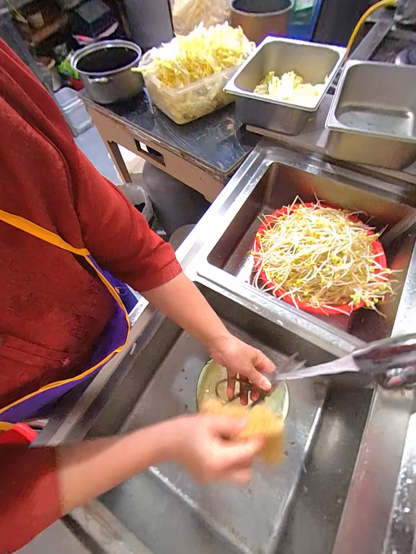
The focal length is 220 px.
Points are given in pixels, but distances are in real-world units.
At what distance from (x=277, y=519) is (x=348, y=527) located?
19.6cm

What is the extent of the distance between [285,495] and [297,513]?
3.2 cm

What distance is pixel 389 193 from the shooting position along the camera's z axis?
605 mm

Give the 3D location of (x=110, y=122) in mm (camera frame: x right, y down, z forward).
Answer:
(-407, -645, 935)

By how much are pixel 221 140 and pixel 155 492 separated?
980 millimetres

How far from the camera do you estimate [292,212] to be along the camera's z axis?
2.306 ft

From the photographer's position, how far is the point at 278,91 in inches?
30.91

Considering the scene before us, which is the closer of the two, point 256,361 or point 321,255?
point 256,361

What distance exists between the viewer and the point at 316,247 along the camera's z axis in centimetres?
55.9

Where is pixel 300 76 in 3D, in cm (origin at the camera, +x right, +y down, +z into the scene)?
(32.1, -69.4, 77.6)

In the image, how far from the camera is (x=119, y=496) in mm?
386

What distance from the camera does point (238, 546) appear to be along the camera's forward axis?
1.504ft

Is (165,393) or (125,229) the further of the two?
(165,393)

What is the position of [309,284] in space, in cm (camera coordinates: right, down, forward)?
(26.0, 1.9, 57.3)

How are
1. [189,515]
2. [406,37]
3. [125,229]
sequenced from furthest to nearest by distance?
[406,37] → [189,515] → [125,229]

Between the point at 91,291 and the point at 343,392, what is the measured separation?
1.985ft

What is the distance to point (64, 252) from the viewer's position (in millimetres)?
218

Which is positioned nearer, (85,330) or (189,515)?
(85,330)

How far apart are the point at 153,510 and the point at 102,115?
127.0 cm

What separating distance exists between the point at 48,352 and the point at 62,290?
6.4cm

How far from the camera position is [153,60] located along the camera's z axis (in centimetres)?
76.3

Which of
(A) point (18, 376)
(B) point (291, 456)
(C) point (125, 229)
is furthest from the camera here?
(B) point (291, 456)

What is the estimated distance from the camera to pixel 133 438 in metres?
0.300
